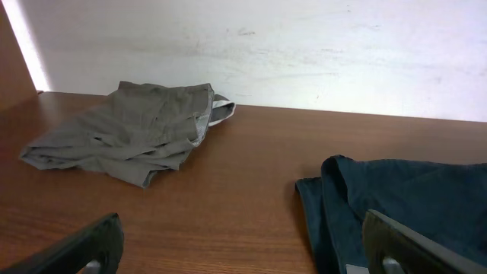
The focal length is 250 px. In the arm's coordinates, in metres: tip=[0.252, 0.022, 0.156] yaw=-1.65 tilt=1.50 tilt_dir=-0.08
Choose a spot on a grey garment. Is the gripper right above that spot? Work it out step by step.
Grey garment: pixel (130, 133)
Where the gripper would land: below the picture
Gap right in the picture ≈ -0.184 m
Gap up in the picture ≈ 0.295 m
Picture right, in the arm's axes = (cos(yaw), sin(yaw)) = (cos(-1.65), sin(-1.65)) = (-0.079, -0.997)
Picture up, in the arm's axes = (-sin(yaw), cos(yaw)) = (0.997, -0.079)
Move = gap right · picture right + gap up · picture up = -0.184 · (-0.079, -0.997) + 0.295 · (0.997, -0.079) = (0.309, 0.160) m
Target = tip + move = (0.252, 0.022) + (0.309, 0.160) = (0.561, 0.182) m
Distance to move = √(0.309² + 0.160²) = 0.348 m
Lined up (within 0.02 m)? 0.348 ≥ 0.02, so no
